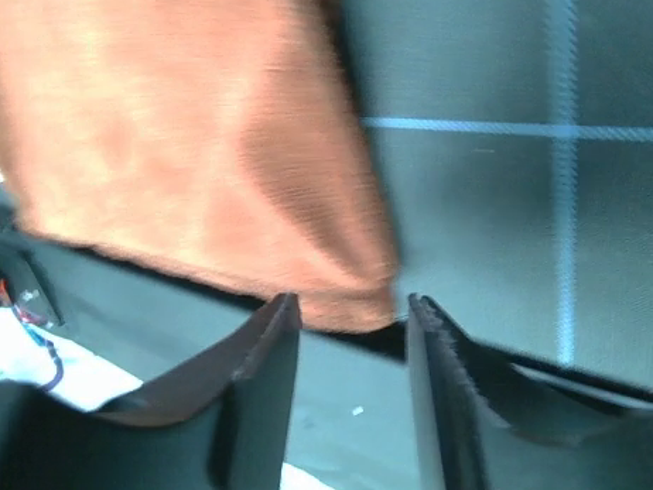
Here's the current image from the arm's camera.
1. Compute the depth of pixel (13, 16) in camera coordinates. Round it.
0.25 metres, roughly.
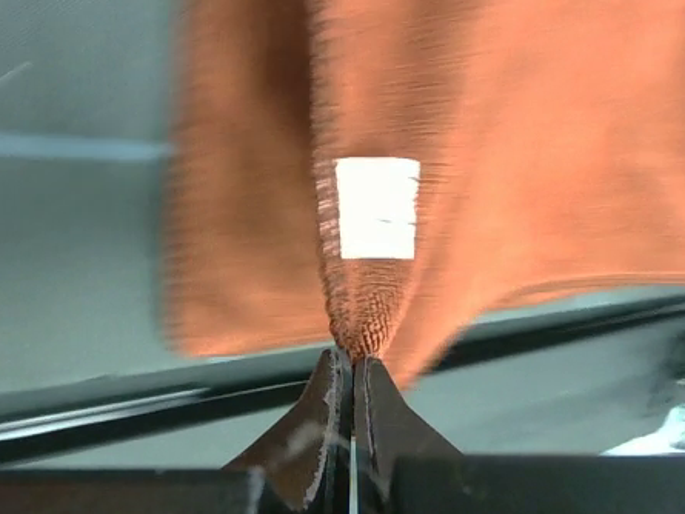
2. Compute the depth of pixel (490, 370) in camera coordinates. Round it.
0.30 metres, roughly.
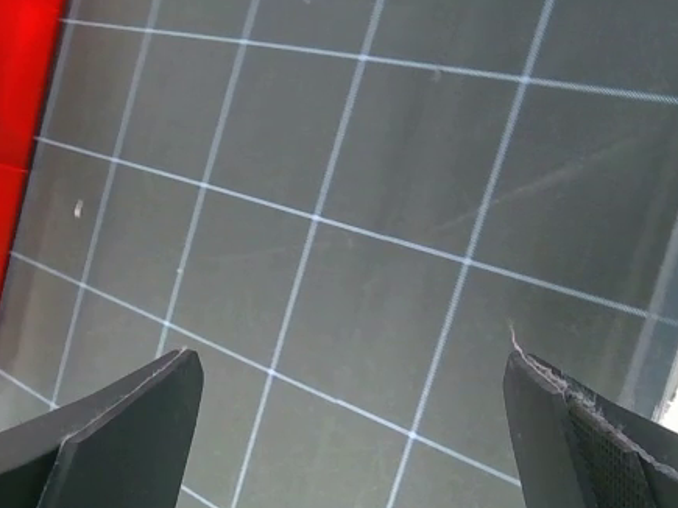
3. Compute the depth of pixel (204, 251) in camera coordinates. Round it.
0.45 metres, roughly.
